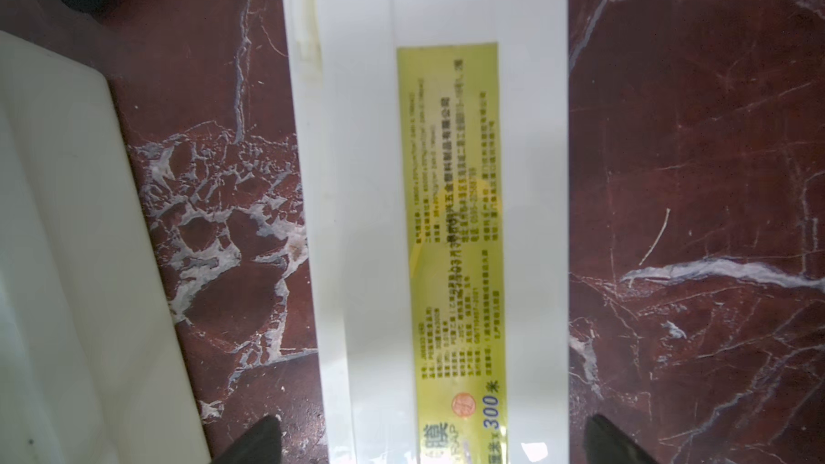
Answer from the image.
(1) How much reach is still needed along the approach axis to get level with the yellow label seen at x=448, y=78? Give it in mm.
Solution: Approx. 43 mm.
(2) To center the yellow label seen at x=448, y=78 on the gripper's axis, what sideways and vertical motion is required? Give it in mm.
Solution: Right by 4 mm, up by 91 mm.
